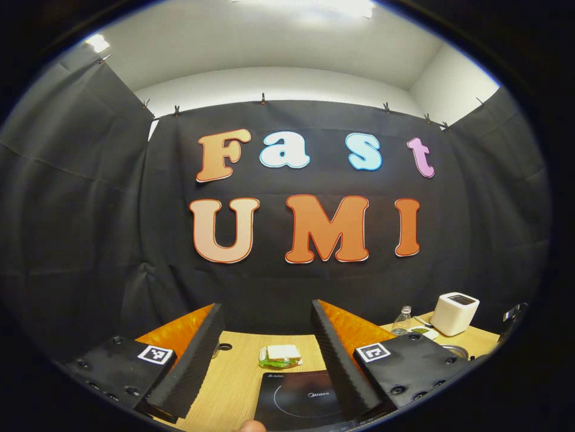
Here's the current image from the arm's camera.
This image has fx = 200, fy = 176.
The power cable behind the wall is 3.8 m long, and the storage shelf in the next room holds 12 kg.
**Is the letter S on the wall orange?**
No, the letter S is light blue.

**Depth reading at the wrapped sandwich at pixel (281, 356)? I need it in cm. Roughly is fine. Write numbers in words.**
Forty-five centimetres.

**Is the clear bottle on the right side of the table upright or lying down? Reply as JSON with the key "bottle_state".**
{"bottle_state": "upright"}

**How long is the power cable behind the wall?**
The power cable behind the wall is 3.8 m long.

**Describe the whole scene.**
A fisheye view shows two gripper jaws reaching over a wooden table in front of black cloth hung on the walls. Colourful letters on the cloth spell "Fast UMI". On the table are a black cooktop, a sandwich-like item, a clear bottle and a white boxy device.

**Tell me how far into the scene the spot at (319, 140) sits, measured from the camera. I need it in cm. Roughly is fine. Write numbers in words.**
Eighty-four centimetres.

